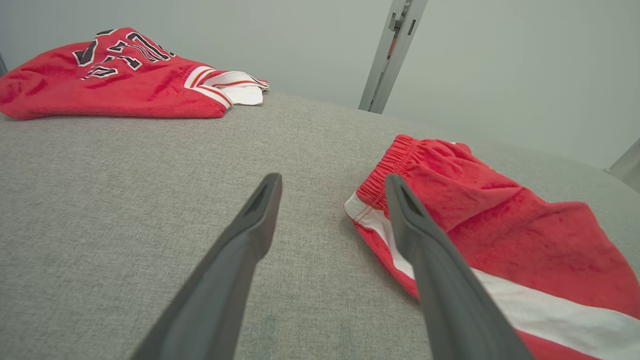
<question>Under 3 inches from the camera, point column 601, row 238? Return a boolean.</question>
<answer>False</answer>
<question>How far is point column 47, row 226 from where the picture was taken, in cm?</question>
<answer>Roughly 17.0 centimetres</answer>
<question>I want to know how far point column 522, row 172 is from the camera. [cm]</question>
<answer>Roughly 37.3 centimetres</answer>
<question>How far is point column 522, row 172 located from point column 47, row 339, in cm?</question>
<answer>Roughly 51.9 centimetres</answer>
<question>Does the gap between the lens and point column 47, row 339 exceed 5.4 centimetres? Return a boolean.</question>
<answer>True</answer>
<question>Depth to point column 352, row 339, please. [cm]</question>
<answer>Roughly 16.2 centimetres</answer>
